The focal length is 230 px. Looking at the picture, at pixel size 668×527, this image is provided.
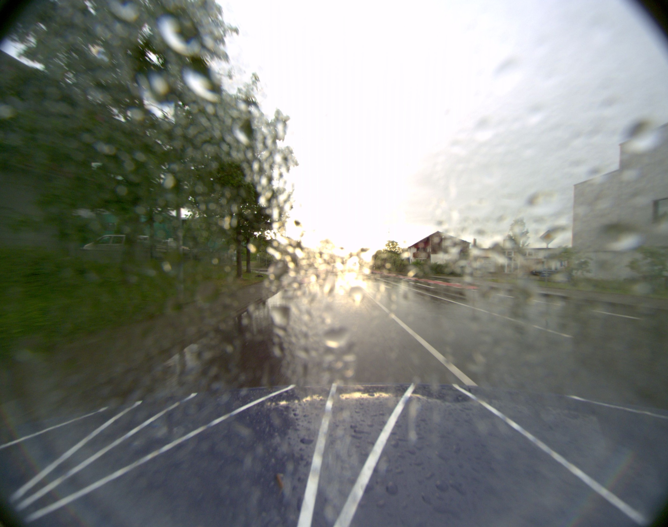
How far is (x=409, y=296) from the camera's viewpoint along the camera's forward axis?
1077 centimetres

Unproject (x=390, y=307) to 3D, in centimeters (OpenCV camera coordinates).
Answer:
(198, 146, 839)

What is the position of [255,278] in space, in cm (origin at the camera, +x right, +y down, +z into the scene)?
(-620, 98, 1830)

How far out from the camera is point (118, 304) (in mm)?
5755

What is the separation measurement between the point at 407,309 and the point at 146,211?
26.9ft

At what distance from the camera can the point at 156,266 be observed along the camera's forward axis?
1326 cm

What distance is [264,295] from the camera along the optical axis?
11095 mm

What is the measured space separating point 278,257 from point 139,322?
1585 inches

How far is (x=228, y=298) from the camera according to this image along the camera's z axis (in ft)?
33.3

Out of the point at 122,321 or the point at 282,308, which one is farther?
the point at 282,308

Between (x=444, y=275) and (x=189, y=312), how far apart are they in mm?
37467

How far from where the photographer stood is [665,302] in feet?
26.5

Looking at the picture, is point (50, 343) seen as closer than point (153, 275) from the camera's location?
Yes

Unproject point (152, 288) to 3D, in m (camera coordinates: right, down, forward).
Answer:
(-7.38, 0.91, 9.47)

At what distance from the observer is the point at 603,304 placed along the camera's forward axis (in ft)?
26.9

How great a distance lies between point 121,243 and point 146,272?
5.04 meters

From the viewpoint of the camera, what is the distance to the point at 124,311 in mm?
5630

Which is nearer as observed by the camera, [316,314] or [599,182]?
[316,314]

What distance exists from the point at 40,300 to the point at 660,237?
1102 inches

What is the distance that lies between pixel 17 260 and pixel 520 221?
3095 cm

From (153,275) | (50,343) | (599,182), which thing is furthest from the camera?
(599,182)

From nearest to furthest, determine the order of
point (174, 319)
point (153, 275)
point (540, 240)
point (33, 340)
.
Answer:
point (33, 340), point (174, 319), point (153, 275), point (540, 240)

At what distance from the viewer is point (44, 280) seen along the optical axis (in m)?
5.68
